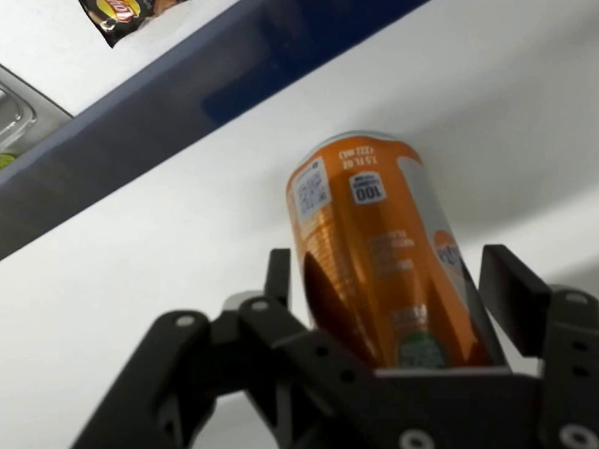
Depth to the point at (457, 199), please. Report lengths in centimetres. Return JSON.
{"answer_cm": 21.1}
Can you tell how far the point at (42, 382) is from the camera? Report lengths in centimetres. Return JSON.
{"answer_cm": 28.6}
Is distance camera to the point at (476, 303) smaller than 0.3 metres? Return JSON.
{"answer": true}
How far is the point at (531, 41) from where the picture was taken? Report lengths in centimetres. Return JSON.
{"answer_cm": 15.9}
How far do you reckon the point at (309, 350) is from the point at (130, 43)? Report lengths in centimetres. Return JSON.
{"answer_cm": 84.6}
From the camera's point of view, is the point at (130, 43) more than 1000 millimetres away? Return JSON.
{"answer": false}
